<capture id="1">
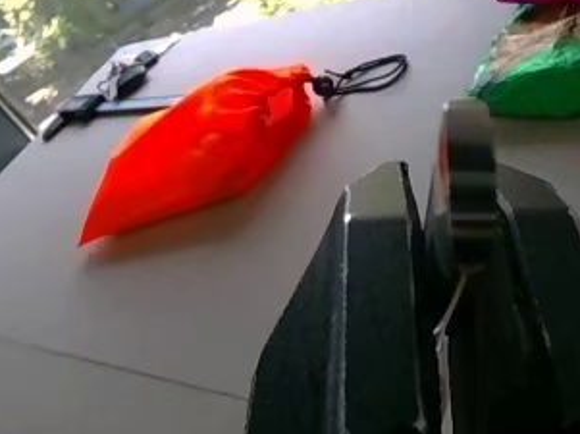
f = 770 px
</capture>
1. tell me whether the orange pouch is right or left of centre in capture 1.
left
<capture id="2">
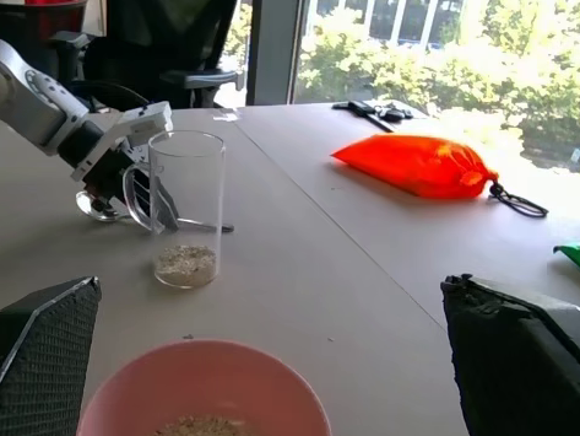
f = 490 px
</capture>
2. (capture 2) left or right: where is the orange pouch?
right
